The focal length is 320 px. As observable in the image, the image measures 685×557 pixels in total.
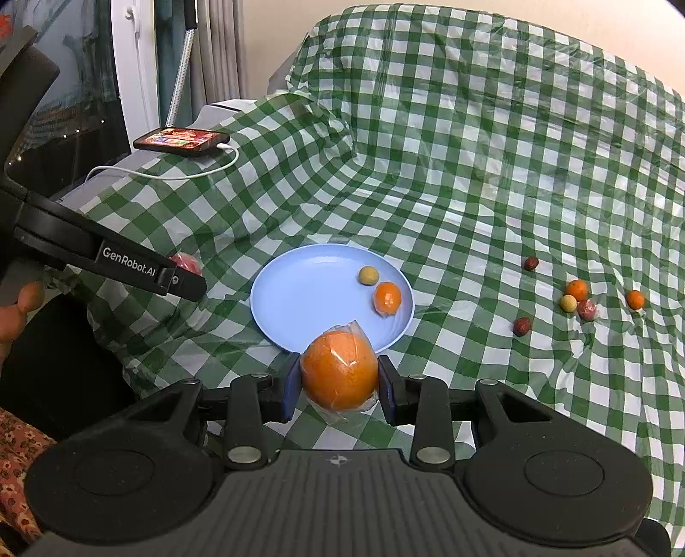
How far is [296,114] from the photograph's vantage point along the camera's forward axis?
56.5cm

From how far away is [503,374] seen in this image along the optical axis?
31.4 cm

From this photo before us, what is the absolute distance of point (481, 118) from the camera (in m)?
0.563

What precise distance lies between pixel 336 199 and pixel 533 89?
490 mm

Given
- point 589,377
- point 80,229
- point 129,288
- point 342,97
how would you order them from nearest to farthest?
1. point 80,229
2. point 129,288
3. point 589,377
4. point 342,97

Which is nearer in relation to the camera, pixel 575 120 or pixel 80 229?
pixel 80 229

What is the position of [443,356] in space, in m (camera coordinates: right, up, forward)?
(0.118, -0.081, 0.349)

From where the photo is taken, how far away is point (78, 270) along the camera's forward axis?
0.248 metres

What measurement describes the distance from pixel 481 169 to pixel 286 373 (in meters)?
0.641

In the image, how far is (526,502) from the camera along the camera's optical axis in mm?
38

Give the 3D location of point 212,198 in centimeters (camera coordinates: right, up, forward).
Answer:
(-17.8, 12.1, 40.9)

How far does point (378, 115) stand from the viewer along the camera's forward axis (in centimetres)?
63.1

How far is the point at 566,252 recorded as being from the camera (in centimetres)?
50.3

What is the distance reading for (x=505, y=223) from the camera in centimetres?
56.0

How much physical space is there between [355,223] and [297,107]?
0.877 feet

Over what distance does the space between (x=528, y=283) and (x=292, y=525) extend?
0.510 meters

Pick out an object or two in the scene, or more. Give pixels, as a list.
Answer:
- red fruit (187, 262)

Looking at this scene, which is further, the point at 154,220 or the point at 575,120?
the point at 575,120
